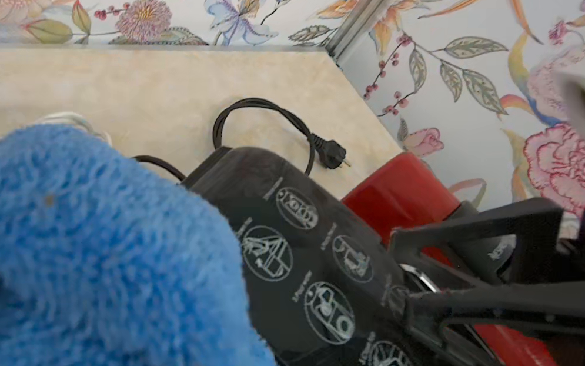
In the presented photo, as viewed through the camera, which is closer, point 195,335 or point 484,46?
point 195,335

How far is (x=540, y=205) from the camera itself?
0.233 metres

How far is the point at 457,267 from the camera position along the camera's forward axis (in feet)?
0.781

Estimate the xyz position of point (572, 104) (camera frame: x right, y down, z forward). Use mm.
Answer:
(108, -32, 194)

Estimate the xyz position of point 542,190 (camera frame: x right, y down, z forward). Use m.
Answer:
(0.355, 0.000, 0.732)

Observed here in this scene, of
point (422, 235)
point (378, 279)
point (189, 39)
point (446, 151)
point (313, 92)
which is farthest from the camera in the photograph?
point (446, 151)

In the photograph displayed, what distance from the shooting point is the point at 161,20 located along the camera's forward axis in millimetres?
564

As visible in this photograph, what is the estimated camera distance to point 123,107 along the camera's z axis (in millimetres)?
472

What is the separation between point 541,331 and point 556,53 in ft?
1.933

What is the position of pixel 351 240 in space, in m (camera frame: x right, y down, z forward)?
(0.025, 0.024, 0.213)

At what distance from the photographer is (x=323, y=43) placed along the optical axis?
2.878ft

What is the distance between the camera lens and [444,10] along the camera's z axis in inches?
29.91

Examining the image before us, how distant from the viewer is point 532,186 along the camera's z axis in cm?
73.9

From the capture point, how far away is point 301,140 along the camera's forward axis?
64.0 centimetres

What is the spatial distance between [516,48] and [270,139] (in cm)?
41.0

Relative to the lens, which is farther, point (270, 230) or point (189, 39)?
point (189, 39)

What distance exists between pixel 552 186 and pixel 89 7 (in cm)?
72.0

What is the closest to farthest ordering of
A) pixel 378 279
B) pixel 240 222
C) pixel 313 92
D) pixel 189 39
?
pixel 240 222
pixel 378 279
pixel 189 39
pixel 313 92

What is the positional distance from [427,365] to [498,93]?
0.633m

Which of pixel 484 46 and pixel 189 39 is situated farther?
pixel 484 46

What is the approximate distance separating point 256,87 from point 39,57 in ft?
1.119

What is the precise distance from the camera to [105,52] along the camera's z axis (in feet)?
1.653

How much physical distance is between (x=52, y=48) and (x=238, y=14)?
321 mm
